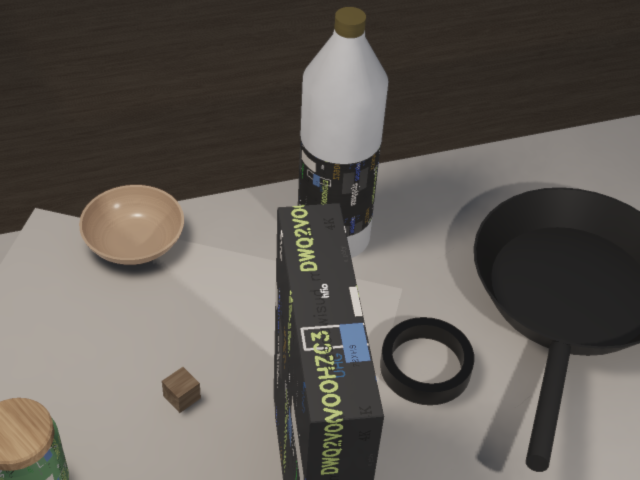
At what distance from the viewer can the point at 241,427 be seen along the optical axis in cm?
105.8

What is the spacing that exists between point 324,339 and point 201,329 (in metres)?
0.389

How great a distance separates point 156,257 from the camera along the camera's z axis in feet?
3.854

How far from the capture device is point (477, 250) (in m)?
1.181

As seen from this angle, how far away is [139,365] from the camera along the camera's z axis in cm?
110.4

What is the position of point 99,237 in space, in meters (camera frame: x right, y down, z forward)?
(-0.256, -0.003, 1.212)

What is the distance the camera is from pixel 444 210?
4.200ft

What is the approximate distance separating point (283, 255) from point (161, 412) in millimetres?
308

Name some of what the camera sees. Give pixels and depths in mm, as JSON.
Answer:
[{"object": "box", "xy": [322, 353], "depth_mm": 766}, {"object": "pan", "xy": [562, 284], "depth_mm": 1202}]

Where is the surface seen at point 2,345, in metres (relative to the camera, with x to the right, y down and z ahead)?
(-0.338, 0.112, 1.113)

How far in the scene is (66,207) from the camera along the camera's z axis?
237.8 centimetres

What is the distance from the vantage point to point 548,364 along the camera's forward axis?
1071 mm

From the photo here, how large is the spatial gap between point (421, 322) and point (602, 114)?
5.659 ft

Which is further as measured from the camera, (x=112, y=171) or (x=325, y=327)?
(x=112, y=171)

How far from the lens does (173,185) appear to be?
244.2 centimetres

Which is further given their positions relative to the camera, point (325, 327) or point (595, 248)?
point (595, 248)

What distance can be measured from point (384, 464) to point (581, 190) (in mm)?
432

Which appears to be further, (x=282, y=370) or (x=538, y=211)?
(x=538, y=211)
